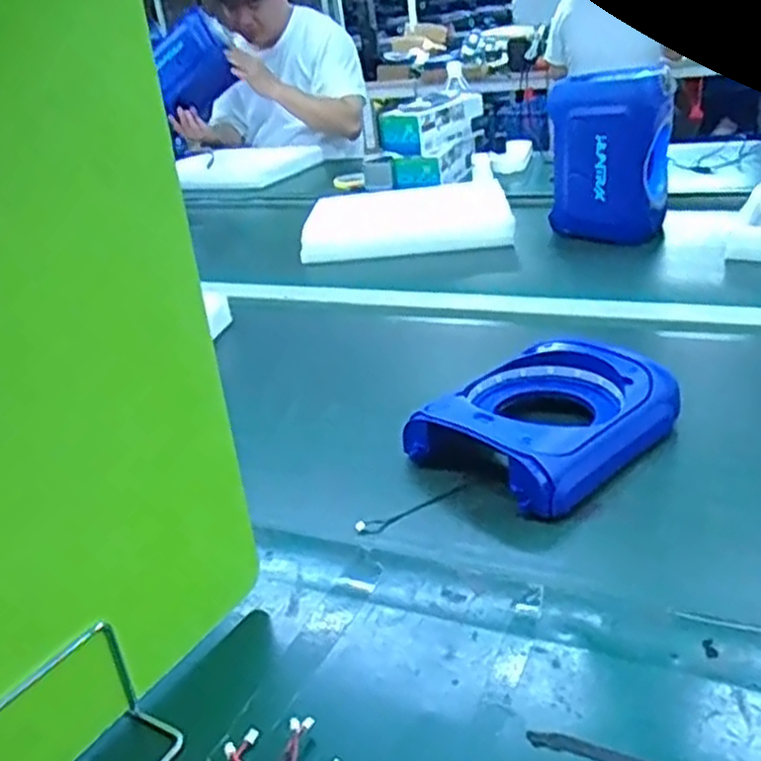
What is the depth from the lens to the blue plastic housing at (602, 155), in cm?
118.5
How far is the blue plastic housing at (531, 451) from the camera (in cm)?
71.7
